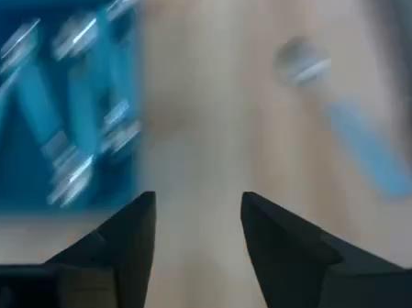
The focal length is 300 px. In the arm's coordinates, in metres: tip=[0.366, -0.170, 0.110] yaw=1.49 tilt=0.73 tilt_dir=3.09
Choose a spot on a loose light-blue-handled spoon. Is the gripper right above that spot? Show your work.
Loose light-blue-handled spoon: at (340, 113)
Going straight down, the gripper lands at: (191, 237)
Offset right in the image ≈ 0.126 m
Offset up in the image ≈ 0.096 m
Image right, in the arm's axes = (cos(yaw), sin(yaw)) = (cos(1.49), sin(1.49)) = (0.081, 0.997)
Image up, in the arm's axes = (-sin(yaw), cos(yaw)) = (-0.997, 0.081)
Move = offset right · image right + offset up · image up = 0.126 · (0.081, 0.997) + 0.096 · (-0.997, 0.081) = (-0.086, 0.133) m
Goal = tip + move = (0.366, -0.170) + (-0.086, 0.133) = (0.280, -0.037) m
Length of the move = √((-0.086)² + 0.133²) = 0.158 m
Lined up (within 0.02 m)? 0.158 ≥ 0.02, so no
